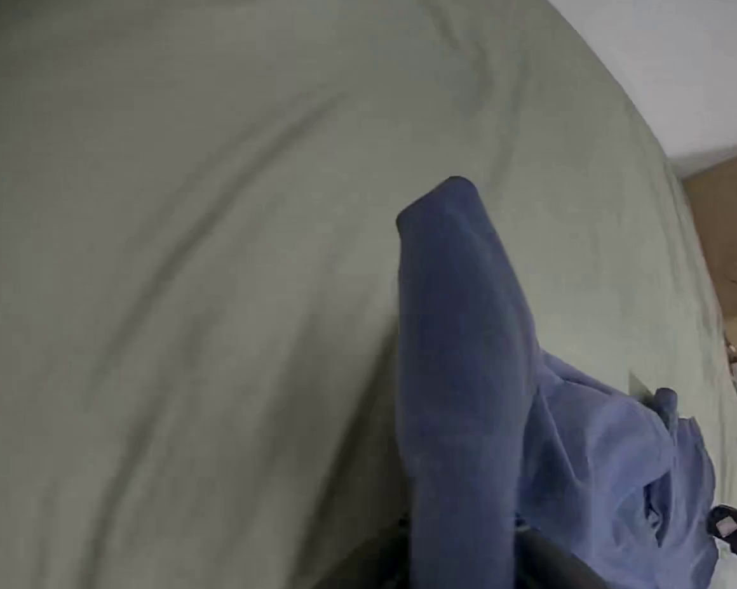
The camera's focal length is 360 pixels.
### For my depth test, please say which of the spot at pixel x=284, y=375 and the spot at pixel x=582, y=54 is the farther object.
Of the spot at pixel x=284, y=375 and the spot at pixel x=582, y=54, the one farther from the camera is the spot at pixel x=582, y=54.

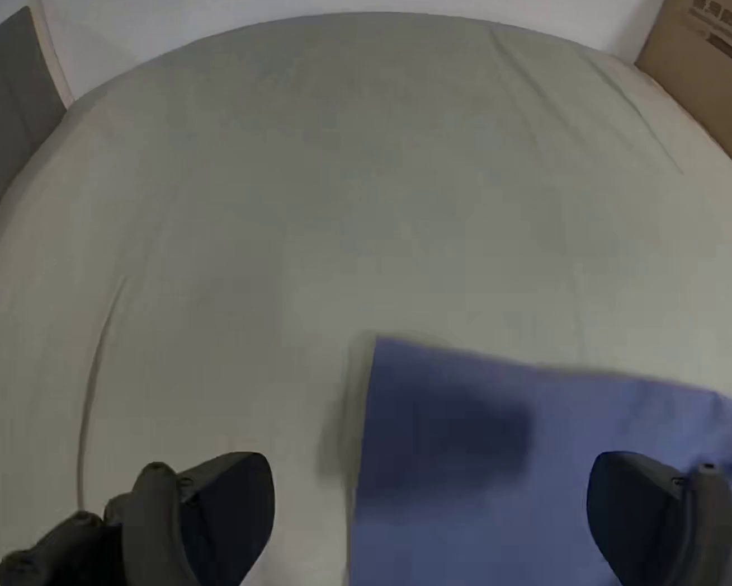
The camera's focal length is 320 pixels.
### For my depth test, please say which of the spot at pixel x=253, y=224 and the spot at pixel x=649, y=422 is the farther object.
Of the spot at pixel x=253, y=224 and the spot at pixel x=649, y=422, the one farther from the camera is the spot at pixel x=253, y=224.

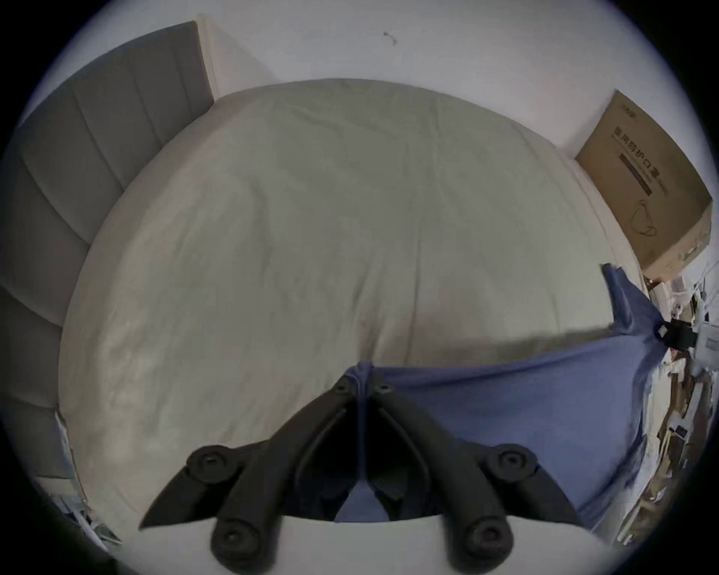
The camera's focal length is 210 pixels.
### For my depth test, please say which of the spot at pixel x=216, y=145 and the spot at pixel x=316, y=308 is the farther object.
Of the spot at pixel x=216, y=145 and the spot at pixel x=316, y=308, the one farther from the camera is the spot at pixel x=216, y=145.

